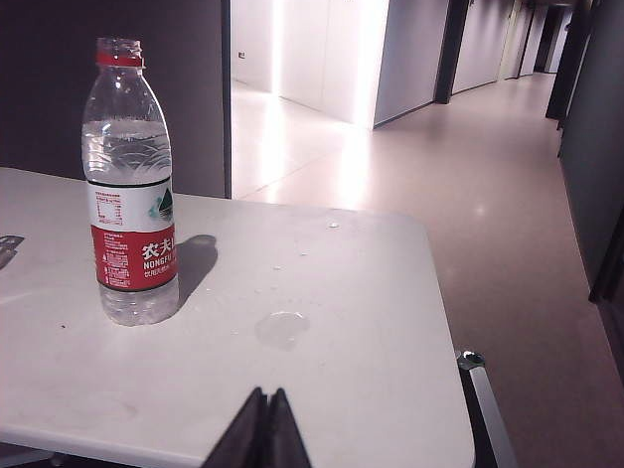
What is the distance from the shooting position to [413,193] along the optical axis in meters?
3.271

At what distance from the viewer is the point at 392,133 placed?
5.102 metres

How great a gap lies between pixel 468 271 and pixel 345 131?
121.51 inches

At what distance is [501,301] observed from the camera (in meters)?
1.999

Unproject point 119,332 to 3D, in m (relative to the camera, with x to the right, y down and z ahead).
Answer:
(-0.163, 0.083, 0.386)

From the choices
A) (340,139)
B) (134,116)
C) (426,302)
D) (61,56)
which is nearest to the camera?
(134,116)

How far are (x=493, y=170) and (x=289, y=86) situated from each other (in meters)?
2.765

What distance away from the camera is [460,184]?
11.727ft

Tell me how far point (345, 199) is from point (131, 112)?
2735 millimetres

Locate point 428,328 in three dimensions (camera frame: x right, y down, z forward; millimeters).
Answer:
(109, 88, 423)

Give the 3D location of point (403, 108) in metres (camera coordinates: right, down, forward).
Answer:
(1.209, -1.648, 5.934)

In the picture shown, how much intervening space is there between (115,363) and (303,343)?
0.149 meters

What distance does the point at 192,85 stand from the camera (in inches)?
85.83

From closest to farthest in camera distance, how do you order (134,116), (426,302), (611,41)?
(134,116)
(426,302)
(611,41)

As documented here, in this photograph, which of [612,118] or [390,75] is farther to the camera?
[390,75]

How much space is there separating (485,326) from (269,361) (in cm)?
163.9

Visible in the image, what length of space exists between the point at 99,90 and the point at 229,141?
2315 millimetres

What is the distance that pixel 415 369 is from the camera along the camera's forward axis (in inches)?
14.54

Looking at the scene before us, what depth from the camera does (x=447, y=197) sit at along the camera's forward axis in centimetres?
326.6

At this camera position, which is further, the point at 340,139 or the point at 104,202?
the point at 340,139

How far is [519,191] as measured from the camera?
11.542ft

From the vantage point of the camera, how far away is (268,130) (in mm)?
4688

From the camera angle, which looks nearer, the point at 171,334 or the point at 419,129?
the point at 171,334
